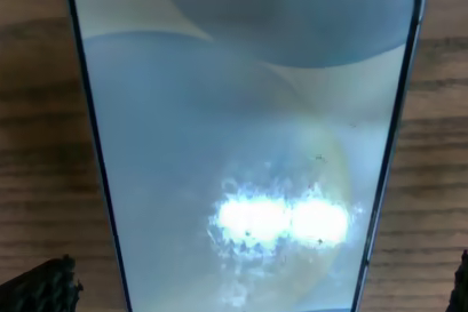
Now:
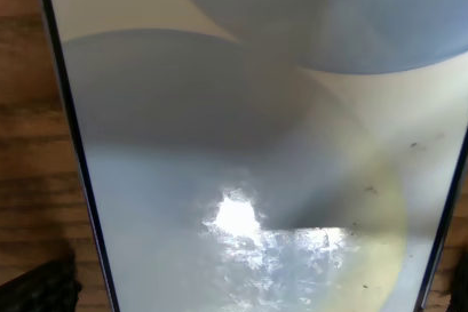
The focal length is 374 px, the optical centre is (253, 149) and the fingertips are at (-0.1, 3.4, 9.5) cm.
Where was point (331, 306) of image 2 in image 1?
[293, 258]
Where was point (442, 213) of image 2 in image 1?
[378, 178]
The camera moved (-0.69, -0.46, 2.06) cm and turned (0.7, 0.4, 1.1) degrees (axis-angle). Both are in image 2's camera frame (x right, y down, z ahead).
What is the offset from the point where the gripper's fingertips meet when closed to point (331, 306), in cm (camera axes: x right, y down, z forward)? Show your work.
In image 1: (293, 258)
Lens distortion: small
Corrected for the turn = (293, 258) rotated by (-0.7, -0.4, -1.1) degrees = (293, 262)
Shift in y = 262 − 306 = -44 px
Pixels from centre = 262 − 149 = 113 px
Depth = (focal length × move down − pixels from centre × move ahead) / shift = (374 × (-0.46) − 113 × 2.06) / (-44) = (-172.04 − 232.78) / (-44) = -404.82 / (-44) = 9.2 cm
Right of the camera = (x − centre x) × depth / focal length = (331 − 253) × 9.2 / 374 = 1.9 cm
Down from the camera = (y − centre y) × depth / focal length = (306 − 149) × 9.2 / 374 = 3.9 cm
From the fingertips = (right, down, depth) − fingertips = (1.9, 3.9, 9.2) − (-0.1, 3.4, 9.5) = (2.0, 0.5, -0.3) cm
Would closing now pinch that exact spot? maybe
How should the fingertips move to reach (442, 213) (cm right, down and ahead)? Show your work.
In image 1: (378, 178)
Lens distortion: small
Corrected for the turn = (378, 178) rotated by (-0.7, -0.4, -1.1) degrees = (376, 180)
Shift in x = 376 − 442 = -66 px
Pixels from centre = 376 − 253 = 123 px
Depth = (focal length × move right − pixels from centre × move ahead) / shift = (374 × (-0.69) − 123 × 2.06) / (-66) = (-258.06 − 253.38) / (-66) = -511.44 / (-66) = 7.7 cm
Right of the camera = (x − centre x) × depth / focal length = (442 − 253) × 7.7 / 374 = 3.9 cm
Down from the camera = (y − centre y) × depth / focal length = (213 − 149) × 7.7 / 374 = 1.3 cm
From the fingertips = (right, down, depth) − fingertips = (3.9, 1.3, 7.7) − (-0.1, 3.4, 9.5) = (4.0, -2.1, -1.8) cm
Would closing now pinch that exact spot? no
